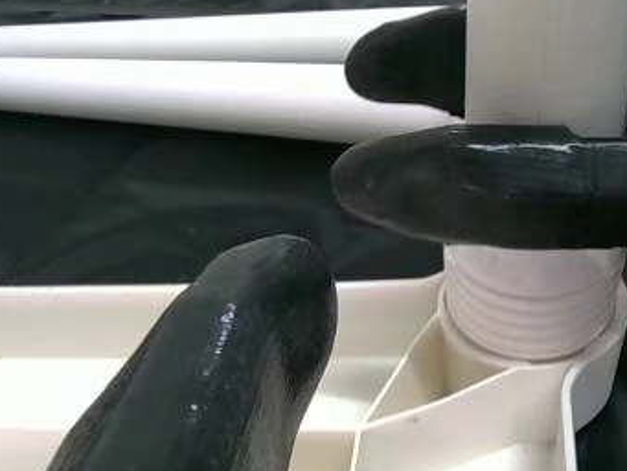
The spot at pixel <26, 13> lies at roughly fifty-two centimetres from the camera.
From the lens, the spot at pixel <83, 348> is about twenty-six centimetres away.
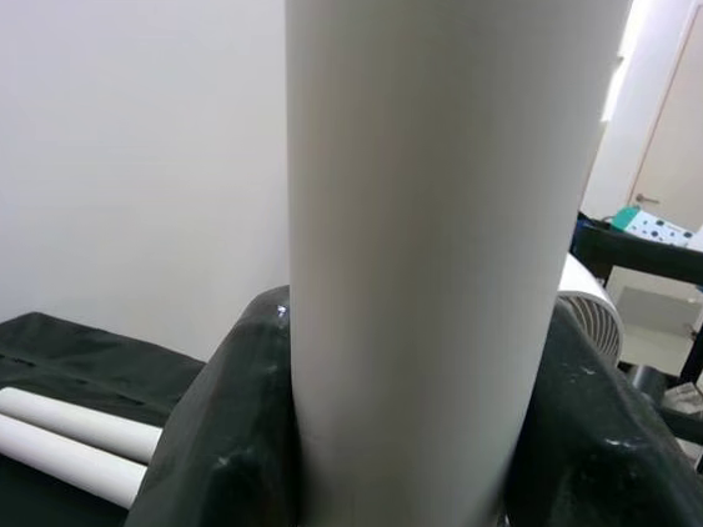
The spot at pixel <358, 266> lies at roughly five centimetres from the camera.
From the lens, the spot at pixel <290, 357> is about seven centimetres away.
